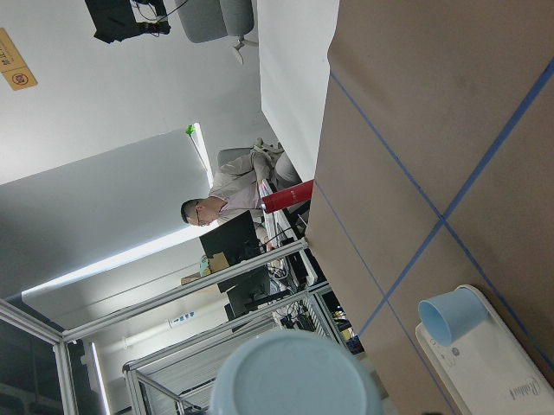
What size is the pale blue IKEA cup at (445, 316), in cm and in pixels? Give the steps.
Actual size ≈ 10.2 cm
Edges: (426, 329), (476, 295)
Size in pixels = √((476 - 426)² + (329 - 295)²) = 60 px
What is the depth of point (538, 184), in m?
0.46
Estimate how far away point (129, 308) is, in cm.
138.5
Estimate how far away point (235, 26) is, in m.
2.35
